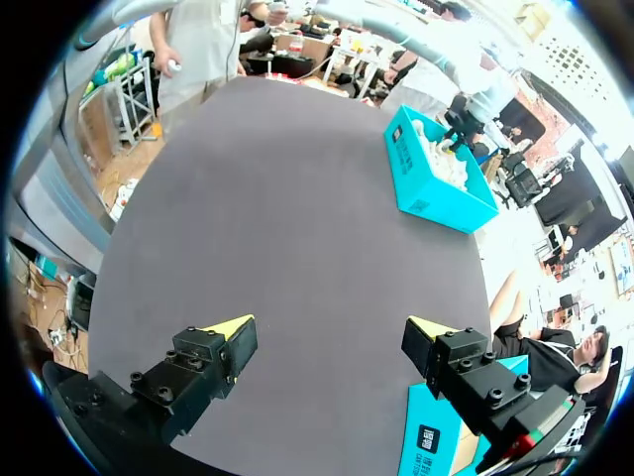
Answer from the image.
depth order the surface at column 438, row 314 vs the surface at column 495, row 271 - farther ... The surface at column 495, row 271.
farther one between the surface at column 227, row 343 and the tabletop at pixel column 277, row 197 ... The tabletop at pixel column 277, row 197.
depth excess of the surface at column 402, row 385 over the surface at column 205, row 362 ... 25.8 cm.
